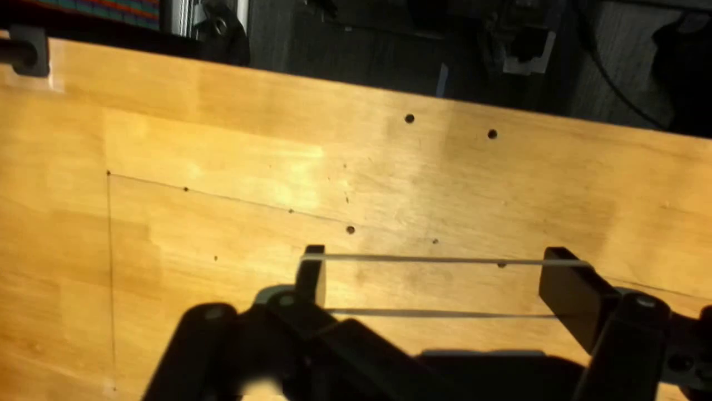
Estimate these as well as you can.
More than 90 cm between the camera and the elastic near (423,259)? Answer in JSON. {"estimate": false}
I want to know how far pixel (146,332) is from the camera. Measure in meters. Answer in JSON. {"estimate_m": 0.534}
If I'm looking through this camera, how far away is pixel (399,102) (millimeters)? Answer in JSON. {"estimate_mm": 399}
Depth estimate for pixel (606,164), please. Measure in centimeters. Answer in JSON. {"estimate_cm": 37.3}
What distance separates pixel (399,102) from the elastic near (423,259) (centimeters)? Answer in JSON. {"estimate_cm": 16.4}
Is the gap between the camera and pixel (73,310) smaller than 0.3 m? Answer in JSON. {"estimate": false}
